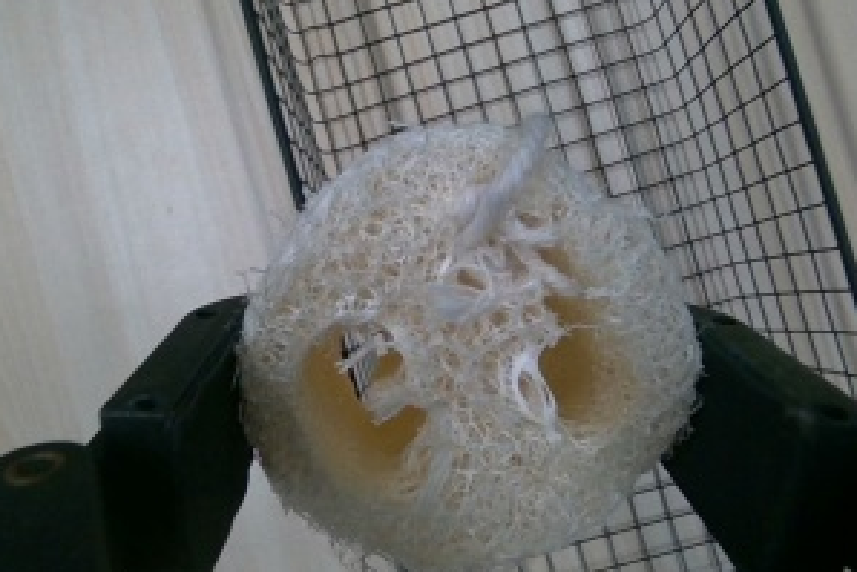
### If a pan meant to centre the basket near 619,38 went the right way but far too far, which edge of the view would the basket near 619,38 drift toward, right or left? Return JSON.
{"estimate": "left"}

### Assuming grippers parked at each side edge of the image and the closer one picks things up, will the left gripper pick up the basket near 619,38? Return JSON.
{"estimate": "no"}

